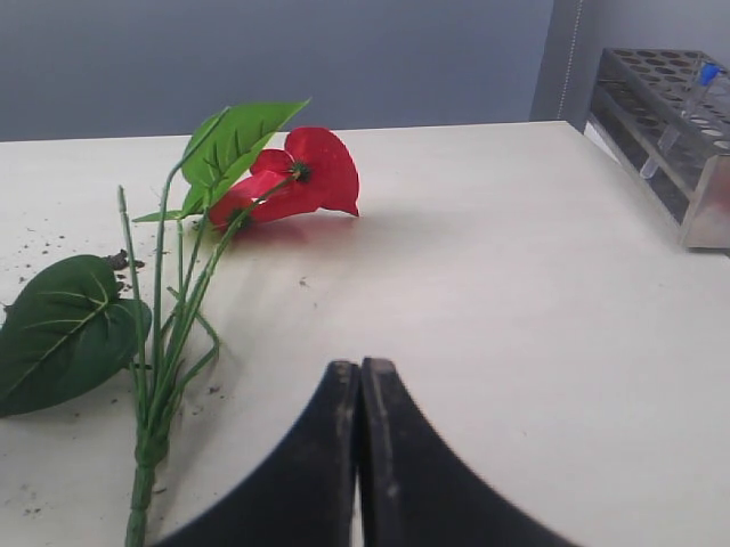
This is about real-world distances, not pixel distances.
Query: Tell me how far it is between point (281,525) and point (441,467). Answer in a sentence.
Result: Point (441,467) lies at a distance from point (281,525) of about 2.5 cm.
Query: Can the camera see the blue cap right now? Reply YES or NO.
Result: YES
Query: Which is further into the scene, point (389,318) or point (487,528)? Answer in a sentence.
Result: Ranking point (389,318) and point (487,528) by depth, the farther comes out as point (389,318).
